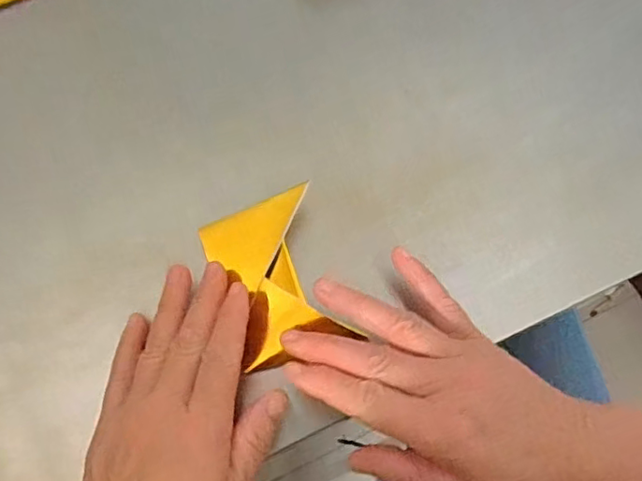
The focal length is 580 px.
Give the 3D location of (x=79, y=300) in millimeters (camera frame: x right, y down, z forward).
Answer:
(-151, 38, 359)

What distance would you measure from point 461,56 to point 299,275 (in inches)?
8.02

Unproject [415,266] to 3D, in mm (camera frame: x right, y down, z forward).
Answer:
(53, 15, 327)

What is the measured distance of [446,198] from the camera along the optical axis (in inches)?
14.97

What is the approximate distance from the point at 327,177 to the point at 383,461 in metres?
0.18

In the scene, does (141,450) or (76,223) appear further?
(76,223)

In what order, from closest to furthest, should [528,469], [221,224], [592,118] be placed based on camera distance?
[528,469], [221,224], [592,118]

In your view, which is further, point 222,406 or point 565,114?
point 565,114

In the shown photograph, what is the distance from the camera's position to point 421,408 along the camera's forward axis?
285mm

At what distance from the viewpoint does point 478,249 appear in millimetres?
367

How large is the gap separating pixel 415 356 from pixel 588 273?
0.14 meters

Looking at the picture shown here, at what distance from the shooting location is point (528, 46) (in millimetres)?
417

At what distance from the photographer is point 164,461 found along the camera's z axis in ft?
0.90

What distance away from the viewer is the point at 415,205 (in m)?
0.38

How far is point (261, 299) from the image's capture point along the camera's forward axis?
346mm

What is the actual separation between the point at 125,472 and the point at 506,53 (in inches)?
14.30

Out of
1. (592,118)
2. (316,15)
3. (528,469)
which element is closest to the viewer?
(528,469)

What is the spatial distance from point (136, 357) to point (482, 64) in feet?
1.01

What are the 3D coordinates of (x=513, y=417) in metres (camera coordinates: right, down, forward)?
(0.095, 0.088, 0.286)

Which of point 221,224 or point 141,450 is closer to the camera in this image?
point 141,450

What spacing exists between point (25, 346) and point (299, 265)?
0.562 feet

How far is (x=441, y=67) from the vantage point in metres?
0.42

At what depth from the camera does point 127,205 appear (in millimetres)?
390
